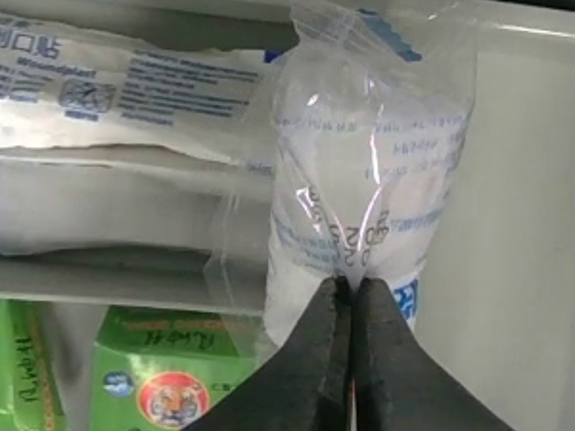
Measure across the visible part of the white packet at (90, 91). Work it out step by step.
True size ≈ 2.7 cm
Edge pixels: (81, 146), (101, 31)
Size in the image = sqrt((101 - 81)^2 + (146 - 31)^2) = 117 px
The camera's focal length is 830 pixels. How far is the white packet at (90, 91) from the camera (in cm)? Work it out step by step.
Depth = focal length * true size / size in the image = 830 * 2.7 / 117 = 19.2 cm
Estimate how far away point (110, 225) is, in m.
0.195
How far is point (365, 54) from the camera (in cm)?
14.1
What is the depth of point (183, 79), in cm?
18.9
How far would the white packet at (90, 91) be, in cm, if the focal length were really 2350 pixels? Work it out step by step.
Depth = focal length * true size / size in the image = 2350 * 2.7 / 117 = 54.2 cm
